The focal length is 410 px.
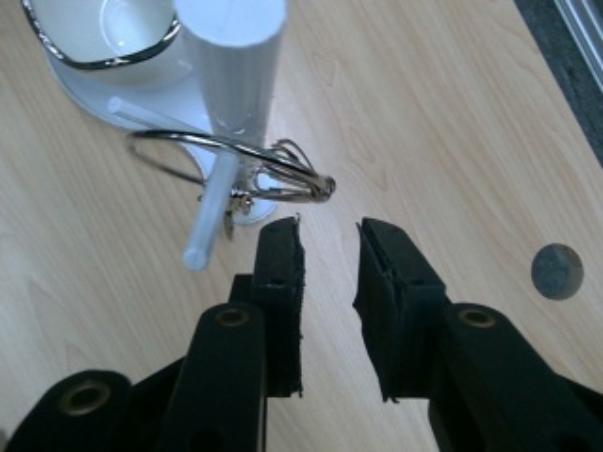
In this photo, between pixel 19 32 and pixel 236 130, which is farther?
pixel 19 32

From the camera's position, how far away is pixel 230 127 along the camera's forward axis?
116 mm

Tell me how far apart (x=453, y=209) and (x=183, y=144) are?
0.748ft

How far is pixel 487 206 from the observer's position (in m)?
0.35

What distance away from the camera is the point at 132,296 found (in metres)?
0.31

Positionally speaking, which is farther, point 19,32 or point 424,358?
point 19,32

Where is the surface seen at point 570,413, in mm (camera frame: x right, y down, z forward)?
(33, 23, 51)

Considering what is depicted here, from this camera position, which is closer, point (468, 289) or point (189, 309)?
point (189, 309)

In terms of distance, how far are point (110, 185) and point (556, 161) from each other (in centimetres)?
37.9

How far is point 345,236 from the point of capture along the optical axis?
0.34 m

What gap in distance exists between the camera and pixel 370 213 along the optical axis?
0.34m

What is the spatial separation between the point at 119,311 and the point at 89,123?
14.9 cm

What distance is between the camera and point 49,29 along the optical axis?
25.5 cm

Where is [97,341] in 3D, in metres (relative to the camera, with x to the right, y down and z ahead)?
(-0.155, 0.088, 0.307)

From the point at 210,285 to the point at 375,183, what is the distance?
0.519 feet

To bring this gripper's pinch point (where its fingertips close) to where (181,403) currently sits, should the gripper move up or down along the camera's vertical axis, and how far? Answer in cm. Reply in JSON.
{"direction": "down", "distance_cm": 1.6}

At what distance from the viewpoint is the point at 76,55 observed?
264 mm

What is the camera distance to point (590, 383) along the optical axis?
0.36 metres

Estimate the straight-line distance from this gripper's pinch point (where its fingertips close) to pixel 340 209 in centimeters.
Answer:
22.8

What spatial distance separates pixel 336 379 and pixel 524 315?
173mm

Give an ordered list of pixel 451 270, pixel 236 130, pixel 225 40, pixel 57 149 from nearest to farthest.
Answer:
1. pixel 225 40
2. pixel 236 130
3. pixel 57 149
4. pixel 451 270

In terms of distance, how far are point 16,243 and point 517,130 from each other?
0.42 m

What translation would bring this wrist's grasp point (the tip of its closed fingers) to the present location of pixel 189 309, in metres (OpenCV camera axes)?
(-0.094, 0.059, 0.206)

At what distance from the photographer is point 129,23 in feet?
0.99

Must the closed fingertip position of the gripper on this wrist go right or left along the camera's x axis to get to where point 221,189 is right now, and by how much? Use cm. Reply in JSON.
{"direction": "left", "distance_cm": 3.0}

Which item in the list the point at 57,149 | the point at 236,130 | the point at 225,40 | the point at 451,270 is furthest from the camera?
the point at 451,270

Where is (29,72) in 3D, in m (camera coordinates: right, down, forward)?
(-0.213, -0.120, 0.313)
